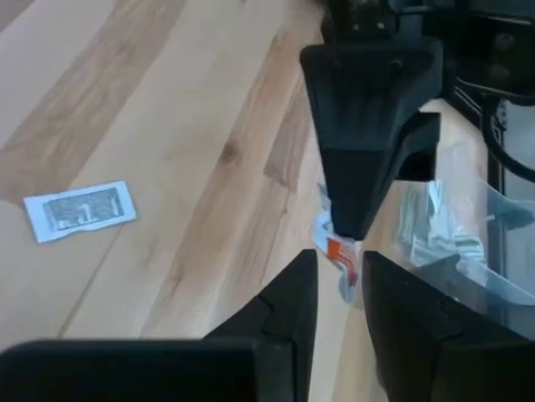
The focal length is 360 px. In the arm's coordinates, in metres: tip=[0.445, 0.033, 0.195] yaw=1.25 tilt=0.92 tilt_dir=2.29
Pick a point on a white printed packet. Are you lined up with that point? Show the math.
White printed packet: pixel (80, 210)
Where the gripper would land if lowered vertically: (166, 315)
Offset right in the image ≈ -0.070 m
Offset up in the image ≈ 0.066 m
Image right, in the arm's axes = (cos(yaw), sin(yaw)) = (cos(1.25), sin(1.25)) = (0.315, 0.949)
Image up, in the arm's axes = (-sin(yaw), cos(yaw)) = (-0.949, 0.315)
Move = offset right · image right + offset up · image up = -0.070 · (0.315, 0.949) + 0.066 · (-0.949, 0.315) = (-0.085, -0.046) m
Target = tip + move = (0.445, 0.033) + (-0.085, -0.046) = (0.360, -0.013) m
Distance to move = √((-0.085)² + (-0.046)²) = 0.097 m
Lined up (within 0.02 m)? 0.097 ≥ 0.02, so no
